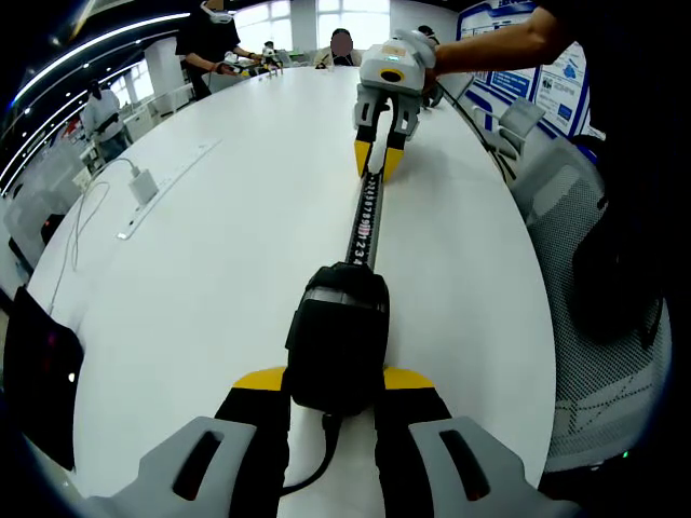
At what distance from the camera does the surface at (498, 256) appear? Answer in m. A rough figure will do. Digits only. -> 0.23
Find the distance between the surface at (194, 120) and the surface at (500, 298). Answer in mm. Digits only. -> 948
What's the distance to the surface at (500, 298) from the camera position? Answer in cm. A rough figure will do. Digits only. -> 20
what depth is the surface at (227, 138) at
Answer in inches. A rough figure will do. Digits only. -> 16
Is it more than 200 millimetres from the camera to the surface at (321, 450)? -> nope
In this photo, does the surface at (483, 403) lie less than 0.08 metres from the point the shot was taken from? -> nope
